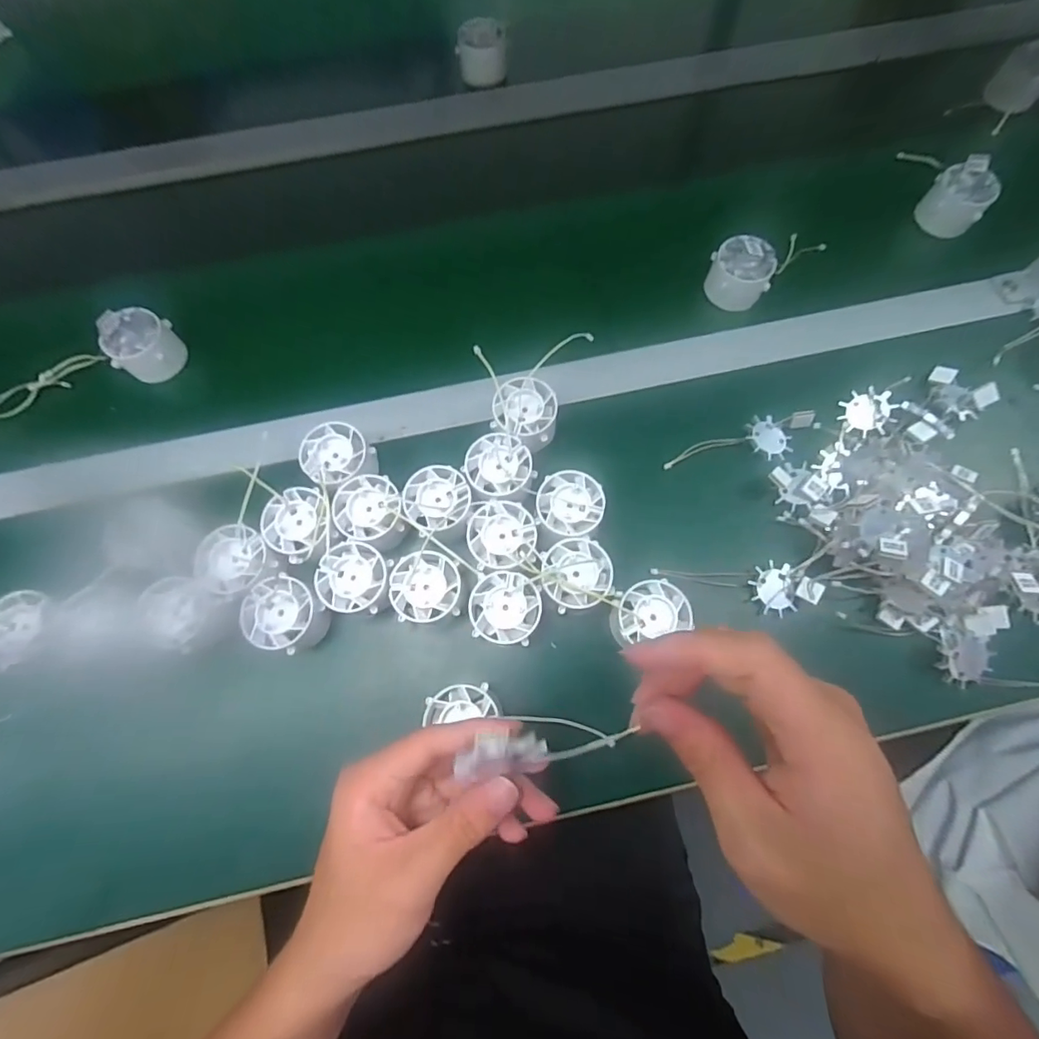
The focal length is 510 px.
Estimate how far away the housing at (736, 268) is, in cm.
44.2
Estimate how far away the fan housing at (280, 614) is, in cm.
35.4
